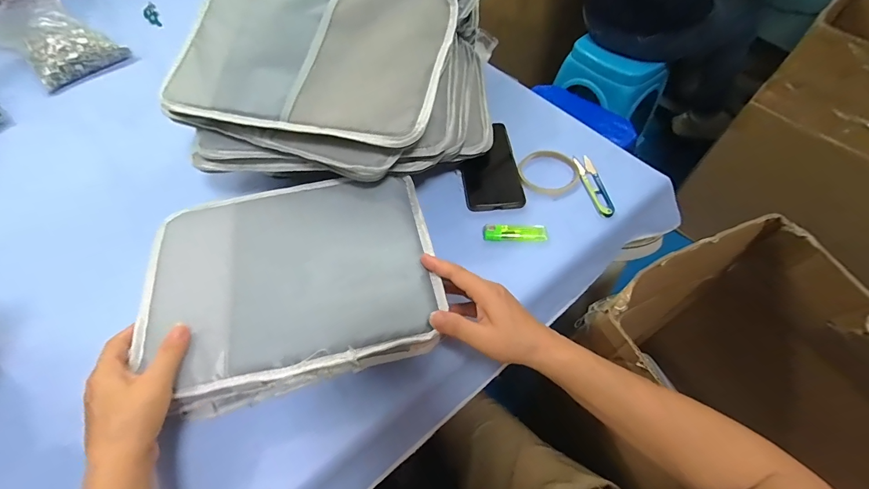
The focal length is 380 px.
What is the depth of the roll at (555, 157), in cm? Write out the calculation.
Edge pixels: (518, 174), (579, 174)
Real span ≈ 8.9 cm
Span in the image = 579 − 518 = 61 px
Depth = focal length × real span / span in the image = 380 × 8.9 / 61 = 55.4 cm
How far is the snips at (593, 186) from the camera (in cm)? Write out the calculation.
Edge pixels: (582, 156), (611, 216)
Real span ≈ 9.5 cm
Span in the image = √((611 − 582)² + (216 − 156)²) = 67 px
Depth = focal length × real span / span in the image = 380 × 9.5 / 67 = 53.9 cm
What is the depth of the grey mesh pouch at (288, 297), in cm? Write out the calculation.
Edge pixels: (132, 344), (434, 252)
Real span ≈ 33.5 cm
Span in the image = √((434 − 132)² + (344 − 252)²) = 316 px
Depth = focal length × real span / span in the image = 380 × 33.5 / 316 = 40.3 cm
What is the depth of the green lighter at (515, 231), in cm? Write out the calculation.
Edge pixels: (482, 233), (547, 233)
Real span ≈ 8.4 cm
Span in the image = 547 − 482 = 65 px
Depth = focal length × real span / span in the image = 380 × 8.4 / 65 = 49.1 cm
